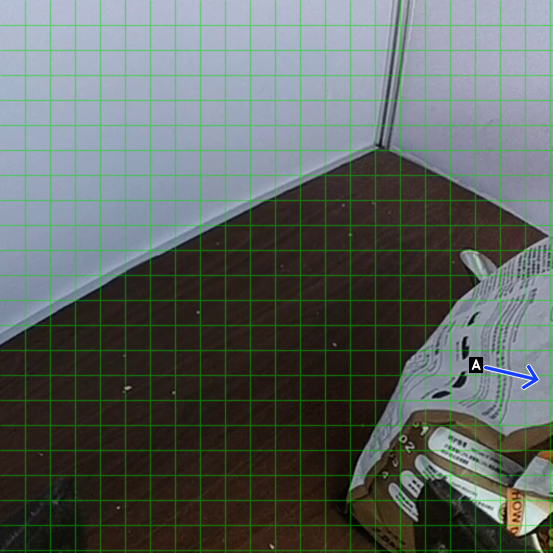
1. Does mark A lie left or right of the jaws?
right
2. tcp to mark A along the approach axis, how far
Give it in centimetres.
approximately 8.6 centimetres
